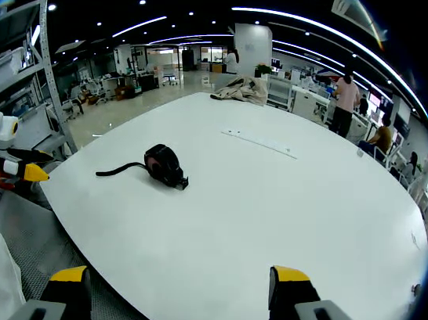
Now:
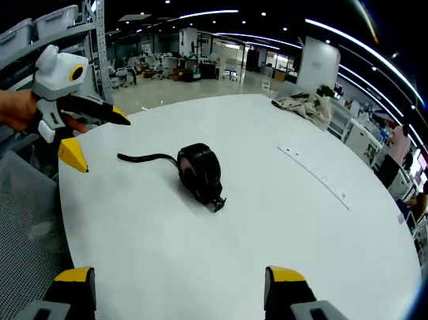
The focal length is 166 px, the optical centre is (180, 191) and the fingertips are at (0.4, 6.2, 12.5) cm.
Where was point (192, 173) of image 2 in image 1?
[158, 166]
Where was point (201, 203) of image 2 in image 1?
[171, 187]
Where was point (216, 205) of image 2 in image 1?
[183, 184]
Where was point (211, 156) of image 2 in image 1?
[168, 150]
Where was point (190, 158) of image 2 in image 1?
[154, 155]
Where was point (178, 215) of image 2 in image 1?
[155, 201]
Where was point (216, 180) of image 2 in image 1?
[176, 165]
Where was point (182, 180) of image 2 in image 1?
[152, 175]
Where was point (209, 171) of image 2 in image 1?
[170, 160]
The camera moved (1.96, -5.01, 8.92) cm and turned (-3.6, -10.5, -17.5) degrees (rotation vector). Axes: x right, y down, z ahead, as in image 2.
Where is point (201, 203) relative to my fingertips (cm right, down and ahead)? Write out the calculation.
In image 1: (171, 187)
Lens distortion: small
Corrected for the turn = (171, 187) rotated by (3.6, 10.5, 17.5) degrees = (204, 179)
Disparity in y = 179 - 203 = -24 px
Pixels from centre = 179 - 191 = -12 px
Depth = (focal length * move down - pixels from centre * move ahead) / disparity = (166 * (-5.01) - (-12) * 8.92) / (-24) = (-831.66 - (-107.04)) / (-24) = -724.62 / (-24) = 30.2 cm
Right of the camera = (x - centre x) * depth / focal length = (201 - 180) * 30.2 / 166 = 3.8 cm
Down from the camera = (y - centre y) * depth / focal length = (203 - 191) * 30.2 / 166 = 2.2 cm
From the fingertips = (right, down, depth) - fingertips = (3.8, 2.2, 30.2) - (0.4, 6.2, 12.5) = (3.4, -4.0, 17.7) cm
Would closing now pinch that exact spot? no
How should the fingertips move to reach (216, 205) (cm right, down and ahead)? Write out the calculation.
In image 1: (183, 184)
Lens distortion: small
Corrected for the turn = (183, 184) rotated by (3.6, 10.5, 17.5) degrees = (217, 179)
Disparity in y = 179 - 205 = -26 px
Pixels from centre = 179 - 191 = -12 px
Depth = (focal length * move down - pixels from centre * move ahead) / disparity = (166 * (-5.01) - (-12) * 8.92) / (-26) = (-831.66 - (-107.04)) / (-26) = -724.62 / (-26) = 27.9 cm
Right of the camera ~ 6.2 cm
Down from the camera ~ 2.4 cm
From the fingertips = (right, down, depth) - fingertips = (6.2, 2.4, 27.9) - (0.4, 6.2, 12.5) = (5.8, -3.8, 15.4) cm
Would closing now pinch that exact spot? no
